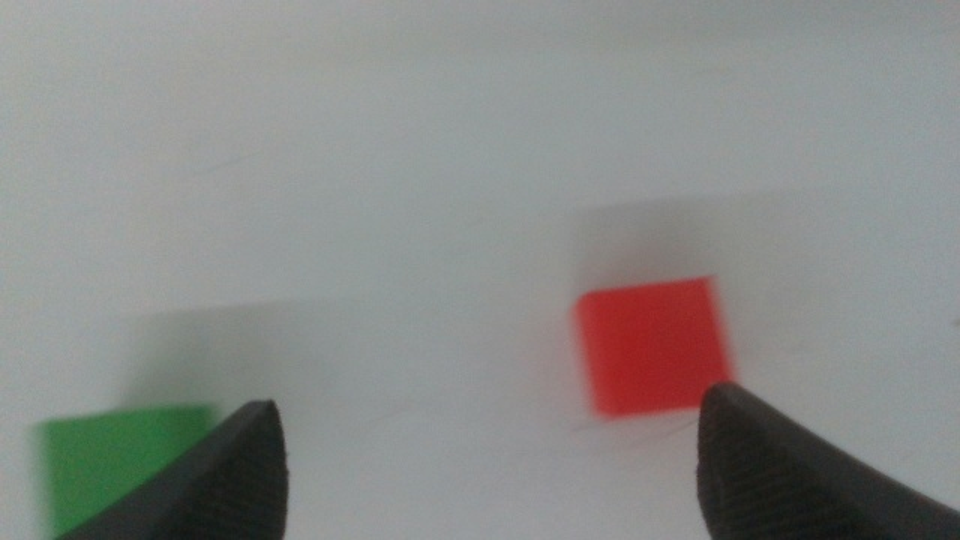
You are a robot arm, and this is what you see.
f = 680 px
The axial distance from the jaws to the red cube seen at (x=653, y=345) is 120 millimeters.
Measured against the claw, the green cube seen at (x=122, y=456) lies left.
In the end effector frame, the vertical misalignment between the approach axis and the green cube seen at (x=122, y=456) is 86 millimeters down.
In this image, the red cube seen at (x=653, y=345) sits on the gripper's right.
